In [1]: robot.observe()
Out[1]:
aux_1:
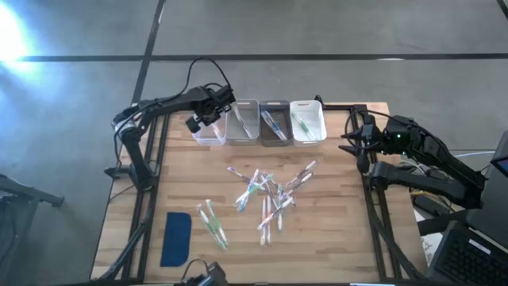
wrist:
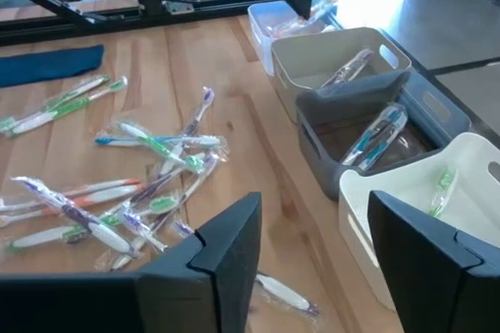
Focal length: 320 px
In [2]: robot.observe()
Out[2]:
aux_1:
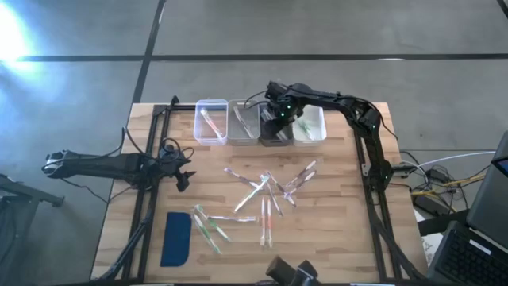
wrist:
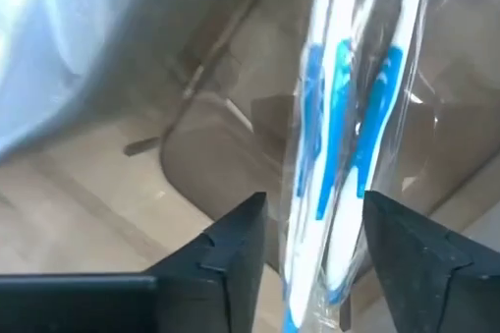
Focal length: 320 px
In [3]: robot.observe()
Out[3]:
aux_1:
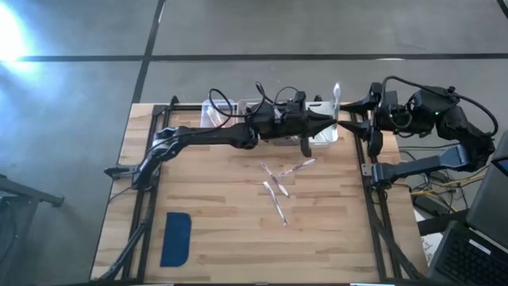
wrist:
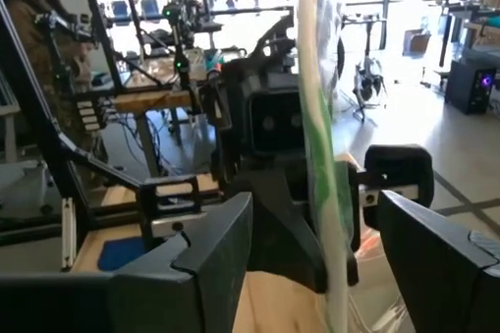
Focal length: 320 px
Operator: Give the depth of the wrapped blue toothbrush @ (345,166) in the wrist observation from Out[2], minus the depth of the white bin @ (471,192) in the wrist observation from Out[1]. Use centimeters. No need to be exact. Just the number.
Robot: -28
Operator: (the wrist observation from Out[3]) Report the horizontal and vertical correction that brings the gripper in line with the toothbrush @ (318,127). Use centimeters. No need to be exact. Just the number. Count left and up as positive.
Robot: [0, 2]
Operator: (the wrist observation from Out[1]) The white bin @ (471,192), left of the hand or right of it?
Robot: right
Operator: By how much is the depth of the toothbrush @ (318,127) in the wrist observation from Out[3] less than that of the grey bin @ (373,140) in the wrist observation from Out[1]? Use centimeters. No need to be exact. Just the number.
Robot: 33
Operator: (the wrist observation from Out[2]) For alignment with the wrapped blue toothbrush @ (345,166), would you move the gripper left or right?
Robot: right
